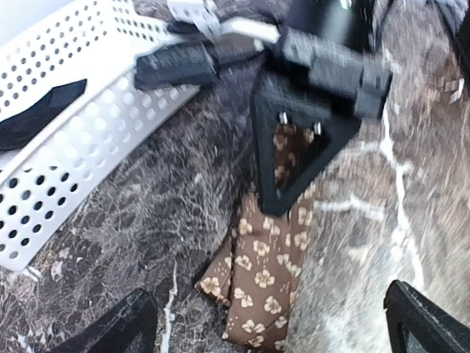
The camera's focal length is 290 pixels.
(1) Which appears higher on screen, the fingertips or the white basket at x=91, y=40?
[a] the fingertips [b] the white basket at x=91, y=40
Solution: b
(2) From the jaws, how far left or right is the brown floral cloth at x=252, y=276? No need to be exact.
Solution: 1cm to the left
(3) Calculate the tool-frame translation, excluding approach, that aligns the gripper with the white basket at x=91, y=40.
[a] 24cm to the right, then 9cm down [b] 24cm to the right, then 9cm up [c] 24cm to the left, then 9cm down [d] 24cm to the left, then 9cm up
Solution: d
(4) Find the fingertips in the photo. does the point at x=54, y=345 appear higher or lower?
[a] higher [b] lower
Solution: b
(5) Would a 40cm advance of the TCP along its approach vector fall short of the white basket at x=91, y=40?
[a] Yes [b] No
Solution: b
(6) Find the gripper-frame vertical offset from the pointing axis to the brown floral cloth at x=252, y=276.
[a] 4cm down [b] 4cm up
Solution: a
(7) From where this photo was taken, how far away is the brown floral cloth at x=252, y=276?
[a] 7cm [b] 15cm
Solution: b
